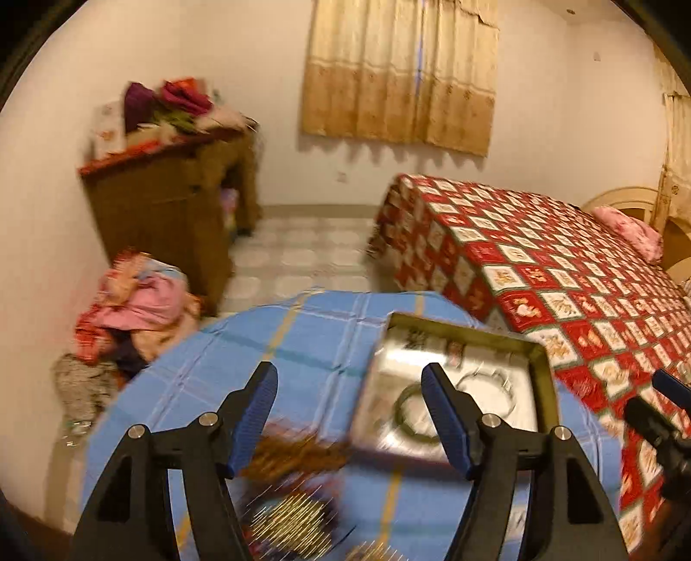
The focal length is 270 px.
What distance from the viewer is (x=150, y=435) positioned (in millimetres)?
58

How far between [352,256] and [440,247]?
0.965 m

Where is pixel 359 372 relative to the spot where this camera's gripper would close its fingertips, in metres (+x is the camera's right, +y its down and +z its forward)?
(0.012, 0.047, 0.151)

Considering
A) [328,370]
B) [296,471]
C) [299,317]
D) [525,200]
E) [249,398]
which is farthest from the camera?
[525,200]

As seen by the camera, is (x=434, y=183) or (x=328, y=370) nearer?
(x=328, y=370)

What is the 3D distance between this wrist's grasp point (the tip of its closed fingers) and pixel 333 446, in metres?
0.121

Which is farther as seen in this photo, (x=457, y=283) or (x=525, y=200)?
(x=525, y=200)

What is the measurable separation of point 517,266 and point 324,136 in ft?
5.728

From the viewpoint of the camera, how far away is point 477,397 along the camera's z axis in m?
0.255

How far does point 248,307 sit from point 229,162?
0.815 metres

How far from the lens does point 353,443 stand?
210 millimetres

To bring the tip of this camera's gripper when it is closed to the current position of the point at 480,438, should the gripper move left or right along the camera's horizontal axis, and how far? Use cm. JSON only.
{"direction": "right", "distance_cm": 4.1}

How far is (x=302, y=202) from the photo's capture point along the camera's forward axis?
2.055m

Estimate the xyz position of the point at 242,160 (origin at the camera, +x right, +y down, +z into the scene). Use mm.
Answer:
(-672, -868, 1424)

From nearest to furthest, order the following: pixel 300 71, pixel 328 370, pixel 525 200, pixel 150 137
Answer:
pixel 328 370, pixel 150 137, pixel 525 200, pixel 300 71

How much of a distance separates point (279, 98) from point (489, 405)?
2088 millimetres

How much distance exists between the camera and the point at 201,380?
24.8cm

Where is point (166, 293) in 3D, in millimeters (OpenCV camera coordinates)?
(-701, -16, 849)

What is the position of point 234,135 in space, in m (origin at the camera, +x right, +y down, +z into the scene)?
(-0.620, -0.886, 1.157)

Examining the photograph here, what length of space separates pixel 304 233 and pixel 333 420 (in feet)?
5.788

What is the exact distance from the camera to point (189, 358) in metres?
0.266

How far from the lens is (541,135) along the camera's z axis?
1.605m

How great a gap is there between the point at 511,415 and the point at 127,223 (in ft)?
4.371

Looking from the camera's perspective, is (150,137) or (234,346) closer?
(234,346)

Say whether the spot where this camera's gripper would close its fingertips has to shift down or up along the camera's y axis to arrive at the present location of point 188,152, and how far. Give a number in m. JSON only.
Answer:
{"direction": "up", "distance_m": 0.553}

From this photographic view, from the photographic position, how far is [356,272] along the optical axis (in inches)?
59.81

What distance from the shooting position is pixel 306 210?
207.8cm
